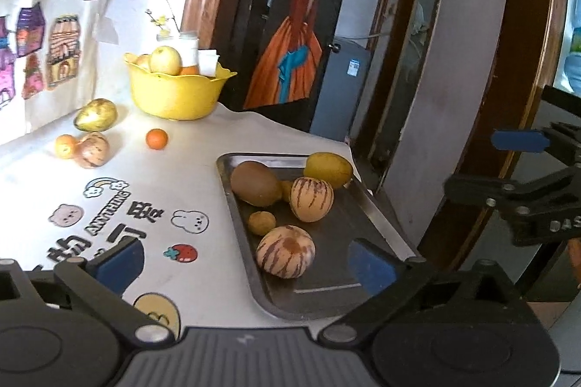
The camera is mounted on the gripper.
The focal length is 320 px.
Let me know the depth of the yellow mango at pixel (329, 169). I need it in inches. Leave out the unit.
16.4

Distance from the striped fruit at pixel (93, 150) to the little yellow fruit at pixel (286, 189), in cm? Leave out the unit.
24.3

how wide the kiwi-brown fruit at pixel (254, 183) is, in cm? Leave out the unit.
6.6

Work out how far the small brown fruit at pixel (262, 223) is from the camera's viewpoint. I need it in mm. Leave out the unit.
328

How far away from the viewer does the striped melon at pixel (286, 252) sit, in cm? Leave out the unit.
26.6

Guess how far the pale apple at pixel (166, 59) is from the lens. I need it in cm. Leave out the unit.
48.4

